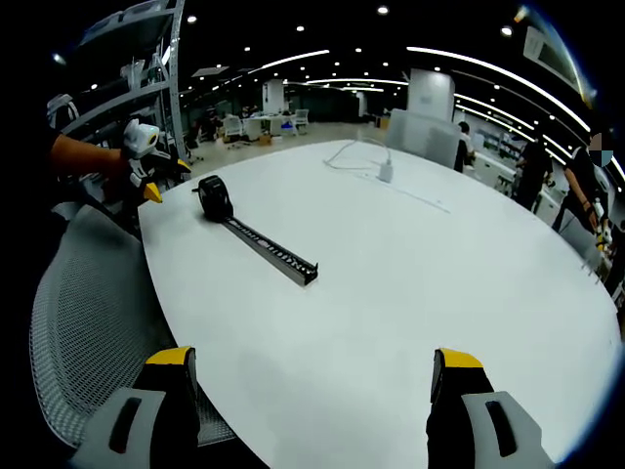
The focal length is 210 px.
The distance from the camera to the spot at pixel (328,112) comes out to four hundred eighty-two centimetres.
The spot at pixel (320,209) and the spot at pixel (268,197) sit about thirteen centimetres from each other.
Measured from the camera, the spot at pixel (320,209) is forty-one centimetres away.
